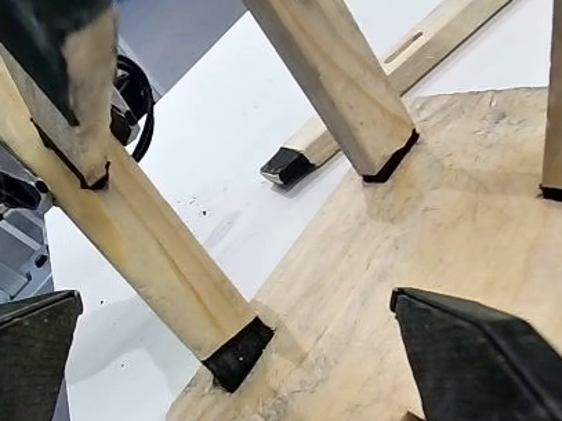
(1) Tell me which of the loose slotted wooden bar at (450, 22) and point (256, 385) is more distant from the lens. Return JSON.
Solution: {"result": "loose slotted wooden bar at (450, 22)"}
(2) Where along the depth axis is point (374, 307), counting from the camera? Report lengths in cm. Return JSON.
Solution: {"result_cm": 19.4}
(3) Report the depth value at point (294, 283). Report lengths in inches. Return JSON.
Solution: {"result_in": 9.2}
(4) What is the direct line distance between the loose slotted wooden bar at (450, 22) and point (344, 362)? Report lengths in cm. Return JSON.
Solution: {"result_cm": 24.9}
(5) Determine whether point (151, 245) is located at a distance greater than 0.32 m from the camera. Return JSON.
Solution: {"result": false}
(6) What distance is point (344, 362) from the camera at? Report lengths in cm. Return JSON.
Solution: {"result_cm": 18.1}
